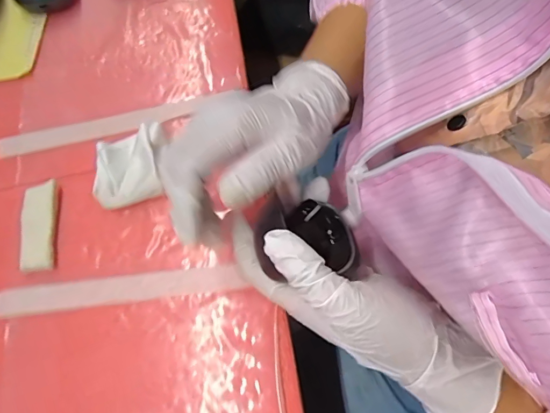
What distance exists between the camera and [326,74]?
26.9cm

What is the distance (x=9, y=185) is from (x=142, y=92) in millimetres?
135

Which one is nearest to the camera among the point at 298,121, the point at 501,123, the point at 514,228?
the point at 514,228

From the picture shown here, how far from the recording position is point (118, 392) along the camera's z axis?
0.284m

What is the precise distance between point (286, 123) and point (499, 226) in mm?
122

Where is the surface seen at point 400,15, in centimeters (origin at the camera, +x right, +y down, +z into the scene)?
(7.0, -10.7, 21.0)

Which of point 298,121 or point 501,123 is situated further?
point 298,121

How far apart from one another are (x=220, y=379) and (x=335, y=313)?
131mm

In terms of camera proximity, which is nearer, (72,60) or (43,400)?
(43,400)

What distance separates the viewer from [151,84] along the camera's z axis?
36.6 cm

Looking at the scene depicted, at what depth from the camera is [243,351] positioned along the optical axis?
285mm

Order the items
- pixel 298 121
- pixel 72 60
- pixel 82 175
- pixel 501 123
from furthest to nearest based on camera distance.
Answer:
pixel 72 60, pixel 82 175, pixel 298 121, pixel 501 123

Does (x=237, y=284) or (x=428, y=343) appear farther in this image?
(x=237, y=284)

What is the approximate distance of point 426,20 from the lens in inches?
8.20

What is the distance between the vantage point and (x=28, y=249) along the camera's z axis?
311 mm

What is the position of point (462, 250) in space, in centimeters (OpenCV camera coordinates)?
(8.7, 2.1, 18.0)

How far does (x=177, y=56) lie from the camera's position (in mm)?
373

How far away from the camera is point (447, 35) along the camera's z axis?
207 millimetres

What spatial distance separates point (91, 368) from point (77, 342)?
0.86 inches

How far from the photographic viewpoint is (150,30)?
0.389 m

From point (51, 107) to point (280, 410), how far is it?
1.043 ft

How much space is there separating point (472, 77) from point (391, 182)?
0.239 ft

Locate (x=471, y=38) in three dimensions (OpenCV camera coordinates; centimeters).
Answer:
(10.7, -9.1, 20.4)
